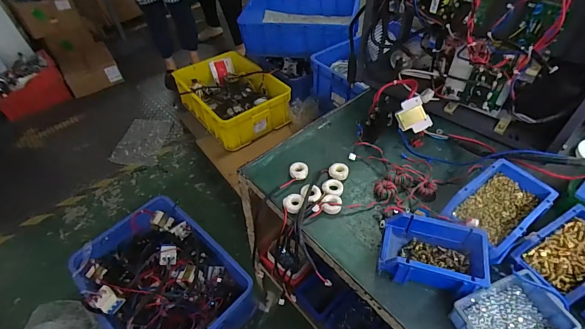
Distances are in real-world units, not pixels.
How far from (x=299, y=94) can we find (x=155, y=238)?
1052 millimetres

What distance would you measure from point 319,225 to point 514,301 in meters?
0.344

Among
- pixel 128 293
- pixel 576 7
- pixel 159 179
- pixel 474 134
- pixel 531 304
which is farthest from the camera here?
pixel 159 179

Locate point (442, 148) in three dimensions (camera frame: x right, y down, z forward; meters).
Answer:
(0.352, -0.037, 0.785)

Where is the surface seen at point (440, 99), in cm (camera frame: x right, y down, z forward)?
(38.3, -16.7, 86.1)

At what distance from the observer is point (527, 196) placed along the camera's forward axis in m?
0.625

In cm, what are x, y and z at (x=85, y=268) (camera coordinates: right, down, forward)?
(-77.7, 39.2, 126.0)

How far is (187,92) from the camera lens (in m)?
1.872

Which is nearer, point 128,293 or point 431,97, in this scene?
point 431,97

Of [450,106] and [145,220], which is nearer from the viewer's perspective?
[450,106]

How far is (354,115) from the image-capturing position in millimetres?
887

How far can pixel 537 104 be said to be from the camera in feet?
2.385

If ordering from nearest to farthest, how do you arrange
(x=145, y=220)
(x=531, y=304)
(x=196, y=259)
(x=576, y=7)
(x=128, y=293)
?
(x=531, y=304)
(x=576, y=7)
(x=128, y=293)
(x=196, y=259)
(x=145, y=220)

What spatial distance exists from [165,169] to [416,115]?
154.8 centimetres

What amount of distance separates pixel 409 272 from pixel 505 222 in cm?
21.3

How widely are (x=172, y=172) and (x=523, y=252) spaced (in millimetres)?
1695

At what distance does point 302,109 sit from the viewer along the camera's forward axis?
178.6 centimetres

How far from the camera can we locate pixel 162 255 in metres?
1.250

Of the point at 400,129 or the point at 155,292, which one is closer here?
the point at 400,129

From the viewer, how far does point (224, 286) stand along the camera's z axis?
1286mm

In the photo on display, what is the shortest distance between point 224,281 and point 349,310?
0.576 m

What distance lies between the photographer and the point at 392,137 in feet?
2.642

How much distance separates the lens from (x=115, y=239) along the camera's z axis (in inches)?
54.10
